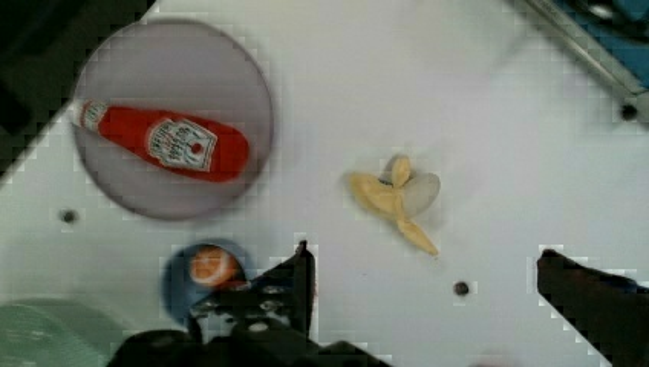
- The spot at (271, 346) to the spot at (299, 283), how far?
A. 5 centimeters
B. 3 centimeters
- B.
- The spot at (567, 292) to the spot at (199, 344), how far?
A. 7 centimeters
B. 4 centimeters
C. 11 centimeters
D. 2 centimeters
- C.
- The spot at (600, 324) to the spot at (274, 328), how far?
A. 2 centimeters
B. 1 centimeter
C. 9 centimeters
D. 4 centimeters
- C.
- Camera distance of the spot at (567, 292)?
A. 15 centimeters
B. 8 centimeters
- A.
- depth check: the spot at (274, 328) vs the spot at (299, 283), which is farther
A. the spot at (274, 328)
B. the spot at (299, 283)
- B.
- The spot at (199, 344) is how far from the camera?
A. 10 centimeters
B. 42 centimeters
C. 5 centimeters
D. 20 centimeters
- A.
